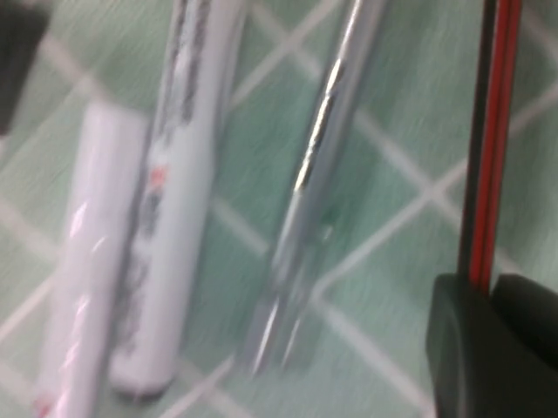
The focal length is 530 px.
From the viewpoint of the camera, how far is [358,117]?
118 mm

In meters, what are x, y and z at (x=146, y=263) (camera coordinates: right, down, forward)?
(-0.028, 0.011, 0.116)

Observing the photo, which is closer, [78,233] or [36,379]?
[78,233]

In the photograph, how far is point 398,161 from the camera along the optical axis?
121 mm

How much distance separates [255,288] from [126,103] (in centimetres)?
5.4

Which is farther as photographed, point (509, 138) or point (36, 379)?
point (36, 379)

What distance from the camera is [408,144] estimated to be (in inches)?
4.71

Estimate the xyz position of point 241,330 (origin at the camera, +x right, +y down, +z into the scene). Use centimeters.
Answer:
(-0.8, 3.0, 13.7)

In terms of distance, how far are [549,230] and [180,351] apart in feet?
0.313

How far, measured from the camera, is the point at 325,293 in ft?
0.432

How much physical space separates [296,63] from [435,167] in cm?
3.9

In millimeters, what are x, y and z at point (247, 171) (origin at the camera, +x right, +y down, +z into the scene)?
(-6, -10, 123)

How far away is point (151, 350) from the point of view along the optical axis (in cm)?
12.4

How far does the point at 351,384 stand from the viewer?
0.138m

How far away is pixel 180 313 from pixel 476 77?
85 millimetres

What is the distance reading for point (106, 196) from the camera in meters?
0.114

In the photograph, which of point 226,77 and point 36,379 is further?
point 36,379

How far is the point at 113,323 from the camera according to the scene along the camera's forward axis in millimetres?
126

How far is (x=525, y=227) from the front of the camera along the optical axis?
124 millimetres

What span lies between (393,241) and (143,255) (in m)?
0.059

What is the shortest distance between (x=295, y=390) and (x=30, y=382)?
71mm
